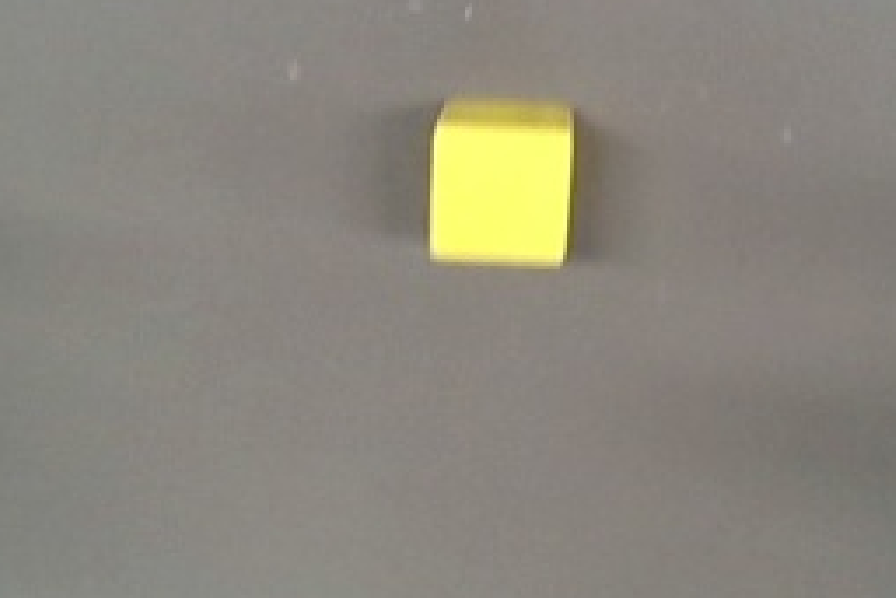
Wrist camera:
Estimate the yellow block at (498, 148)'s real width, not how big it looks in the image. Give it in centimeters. My estimate is 5.0 cm.
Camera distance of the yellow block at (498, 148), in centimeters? Looks like 48.1 cm.
